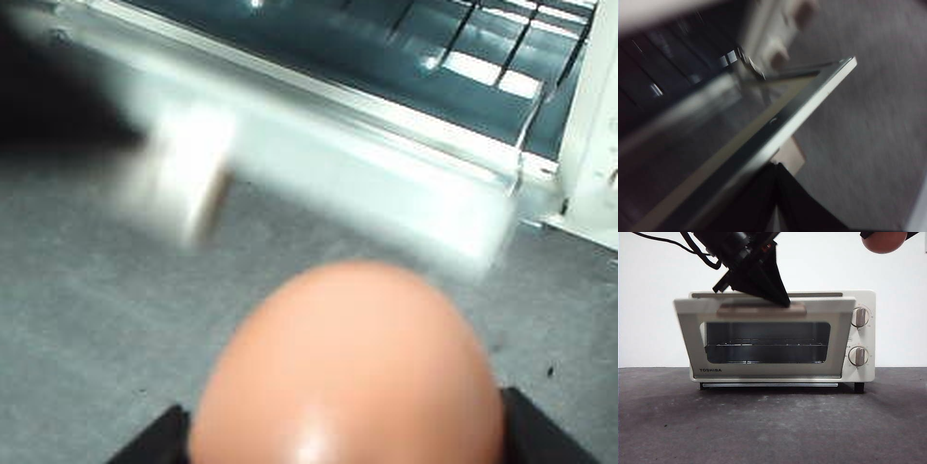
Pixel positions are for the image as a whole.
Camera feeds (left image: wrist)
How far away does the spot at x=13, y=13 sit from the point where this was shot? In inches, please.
19.1
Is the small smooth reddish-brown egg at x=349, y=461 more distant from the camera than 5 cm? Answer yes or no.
yes
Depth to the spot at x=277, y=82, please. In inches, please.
15.0
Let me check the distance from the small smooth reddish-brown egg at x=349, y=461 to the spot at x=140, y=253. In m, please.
0.323
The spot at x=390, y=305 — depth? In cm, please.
10.4
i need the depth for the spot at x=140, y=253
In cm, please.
40.3
